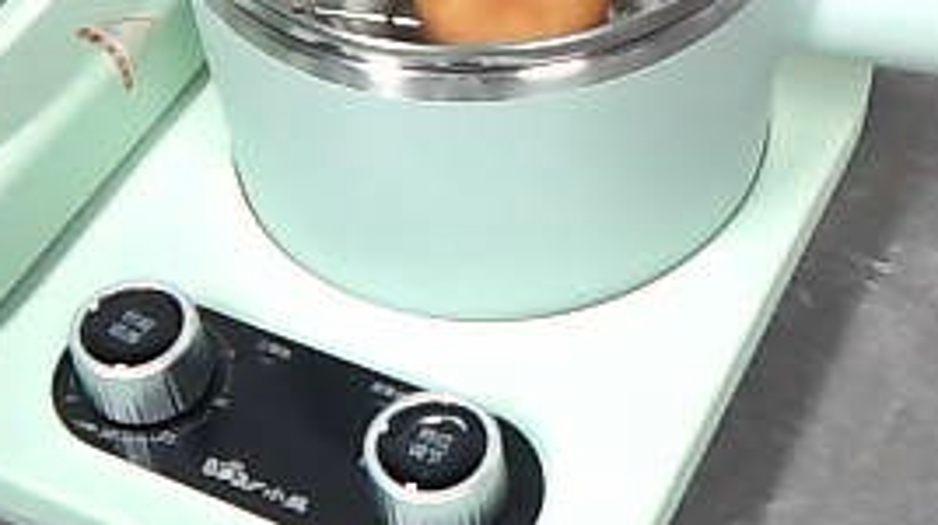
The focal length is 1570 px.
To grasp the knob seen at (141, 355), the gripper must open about 1.3 inches.
